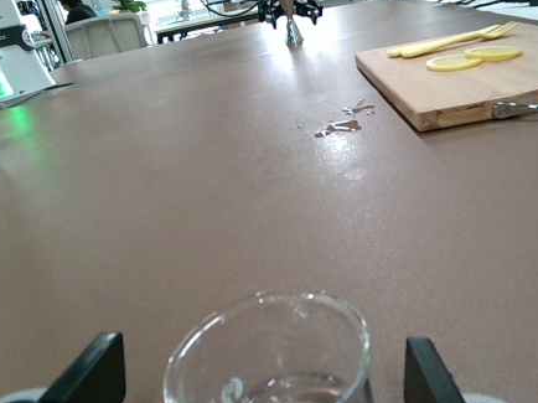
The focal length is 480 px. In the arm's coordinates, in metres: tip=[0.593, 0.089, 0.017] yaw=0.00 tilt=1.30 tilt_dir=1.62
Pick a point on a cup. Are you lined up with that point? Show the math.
Cup: pixel (265, 386)
Spot straight below the gripper: (282, 392)
Offset right in the picture ~ -0.006 m
Offset up in the picture ~ 0.003 m
Picture right, in the arm's axes = (cos(yaw), sin(yaw)) = (cos(0.00), sin(0.00)) = (1.000, 0.000)
Picture up, in the arm's axes = (-sin(yaw), cos(yaw)) = (0.000, 1.000)
Move = offset right * picture right + offset up * picture up = -0.006 * (1.000, 0.000) + 0.003 * (0.000, 1.000) = (-0.006, 0.003) m
Goal = tip + move = (0.593, 0.089) + (-0.006, 0.003) = (0.587, 0.092) m
Length of the move = sqrt((-0.006)**2 + 0.003**2) = 0.007 m
Lined up (within 0.02 m)? 0.007 < 0.02, so yes
